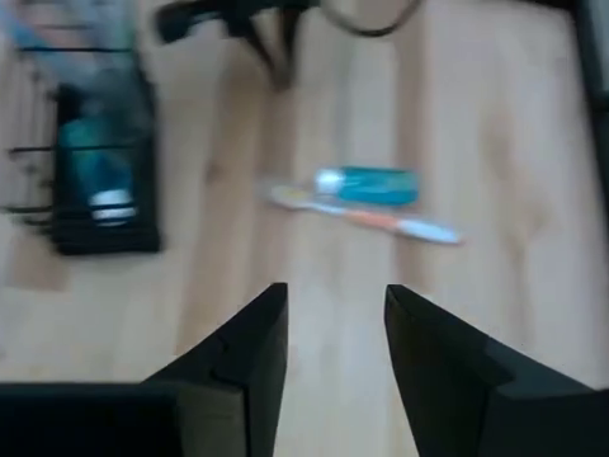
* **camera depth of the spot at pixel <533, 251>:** 0.396m
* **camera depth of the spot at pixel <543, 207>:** 0.413m
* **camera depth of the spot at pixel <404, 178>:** 0.373m
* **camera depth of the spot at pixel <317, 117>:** 0.398m
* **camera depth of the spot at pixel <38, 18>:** 0.253m
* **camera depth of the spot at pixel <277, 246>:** 0.351m
